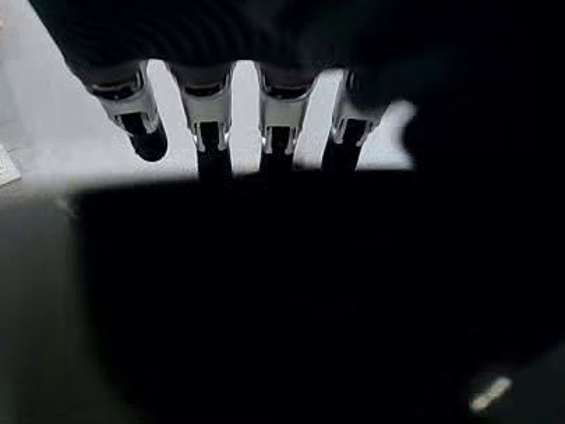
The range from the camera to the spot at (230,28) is 7cm.
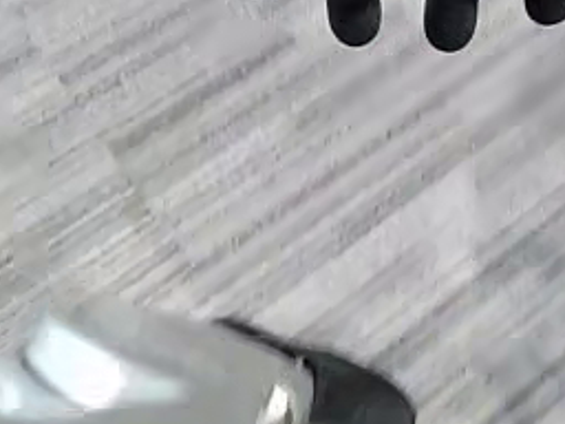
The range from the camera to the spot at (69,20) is 54cm.
